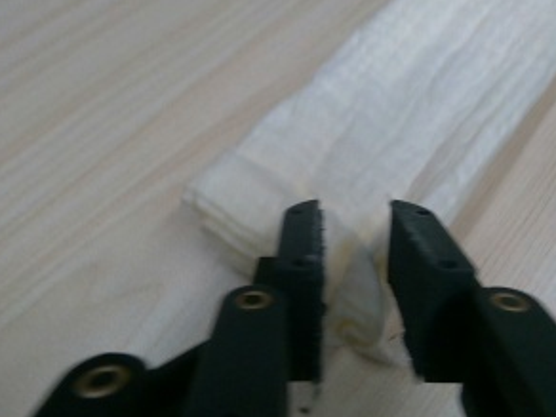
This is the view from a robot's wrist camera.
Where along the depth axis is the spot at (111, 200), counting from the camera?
15.3 cm.
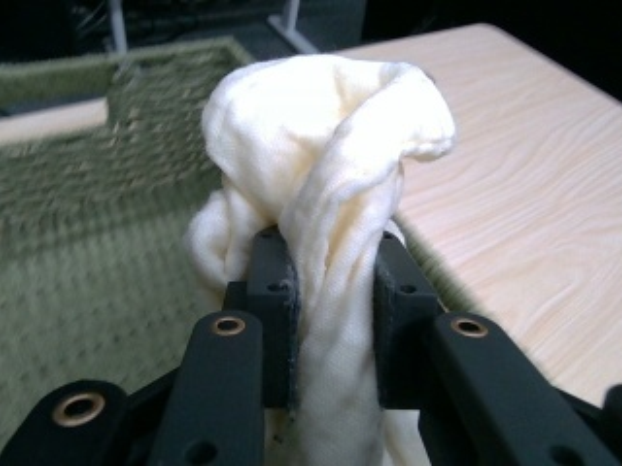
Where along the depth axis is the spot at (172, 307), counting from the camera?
27.5 cm.
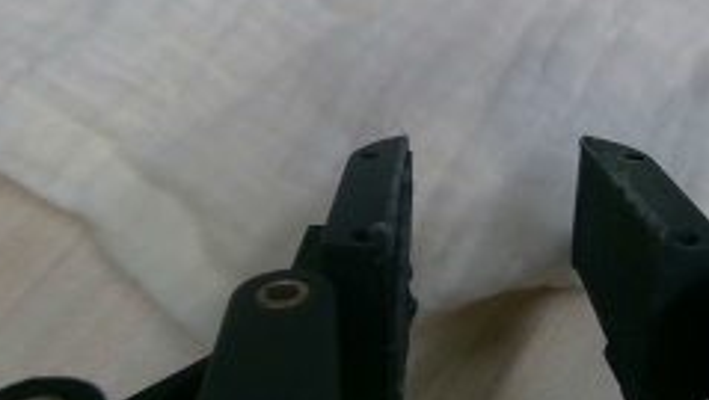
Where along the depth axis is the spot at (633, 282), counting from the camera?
7.7 cm.
